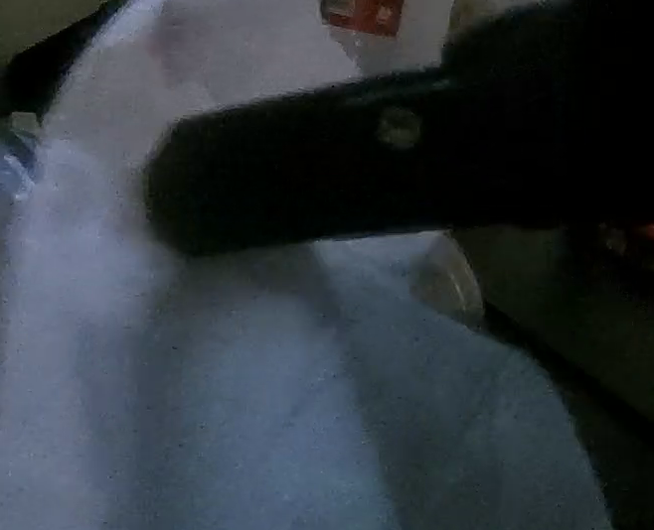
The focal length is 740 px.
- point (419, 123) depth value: 0.075 m
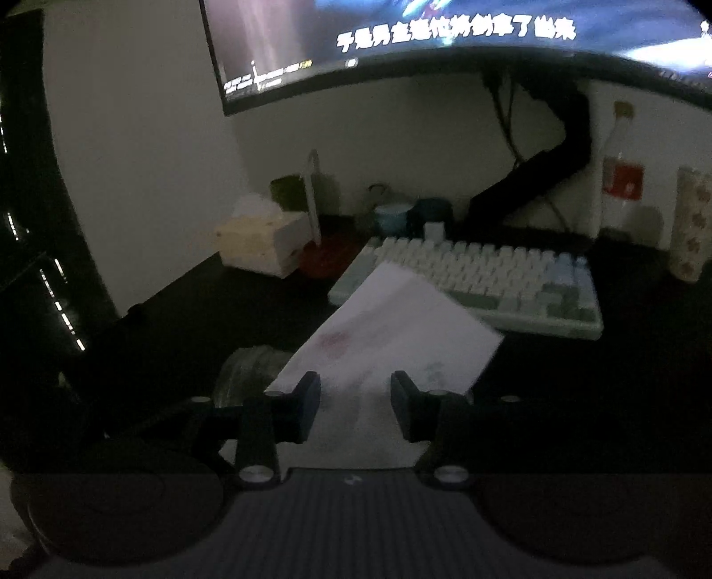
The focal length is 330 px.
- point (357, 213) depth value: 0.668 m
